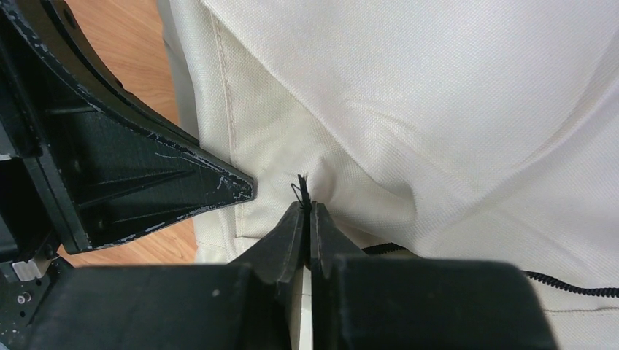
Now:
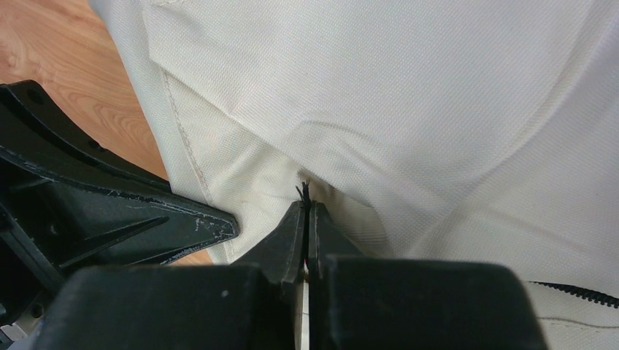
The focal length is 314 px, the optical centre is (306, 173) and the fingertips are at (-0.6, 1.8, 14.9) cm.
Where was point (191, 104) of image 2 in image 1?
[241, 63]
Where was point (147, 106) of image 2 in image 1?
[193, 58]
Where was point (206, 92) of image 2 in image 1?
[256, 50]
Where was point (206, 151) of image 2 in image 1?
[246, 111]
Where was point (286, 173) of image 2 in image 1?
[318, 146]
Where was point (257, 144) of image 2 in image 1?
[297, 112]
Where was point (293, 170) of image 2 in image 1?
[327, 144]
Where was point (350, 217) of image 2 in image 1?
[374, 201]
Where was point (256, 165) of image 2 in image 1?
[290, 133]
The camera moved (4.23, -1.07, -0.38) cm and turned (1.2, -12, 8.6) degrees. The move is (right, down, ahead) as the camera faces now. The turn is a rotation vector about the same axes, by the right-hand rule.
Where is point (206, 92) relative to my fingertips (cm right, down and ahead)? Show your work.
In image 1: (256, 50)
Lens distortion: small
Corrected for the turn = (256, 50) rotated by (-1.2, 12, -8.6) degrees = (305, 63)
Shift in x = 305 − 206 = 99 px
Pixels from centre = 305 − 306 = -1 px
Depth = (focal length × move right − pixels from centre × move ahead) ÷ shift = (314 × 4.23 − (-1) × (-0.38)) ÷ 99 = (1328.22 − 0.38) ÷ 99 = 1327.84 ÷ 99 = 13.4 cm
Right of the camera = (x − centre x) × depth ÷ focal length = (206 − 306) × 13.4 ÷ 314 = -4.3 cm
Down from the camera = (y − centre y) × depth ÷ focal length = (92 − 173) × 13.4 ÷ 314 = -3.5 cm
From the fingertips = (right, down, depth) − fingertips = (-4.3, -3.5, 13.4) − (-0.6, 1.8, 14.9) = (-3.7, -5.3, -1.5) cm
Would closing now pinch that exact spot? no
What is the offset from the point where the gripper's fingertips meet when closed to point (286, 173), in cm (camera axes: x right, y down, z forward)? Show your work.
In image 1: (318, 146)
Lens distortion: small
Corrected for the turn = (318, 146) rotated by (-1.2, 12, -8.6) degrees = (381, 145)
Shift in x = 381 − 286 = 95 px
Pixels from centre = 381 − 306 = 75 px
Depth = (focal length × move right − pixels from centre × move ahead) ÷ shift = (314 × 4.23 − 75 × (-0.38)) ÷ 95 = (1328.22 − (-28.5)) ÷ 95 = 1356.72 ÷ 95 = 14.3 cm
Right of the camera = (x − centre x) × depth ÷ focal length = (286 − 306) × 14.3 ÷ 314 = -0.9 cm
Down from the camera = (y − centre y) × depth ÷ focal length = (173 − 173) × 14.3 ÷ 314 = 0.0 cm
From the fingertips = (right, down, depth) − fingertips = (-0.9, 0.0, 14.3) − (-0.6, 1.8, 14.9) = (-0.3, -1.8, -0.6) cm
Would closing now pinch that exact spot? maybe
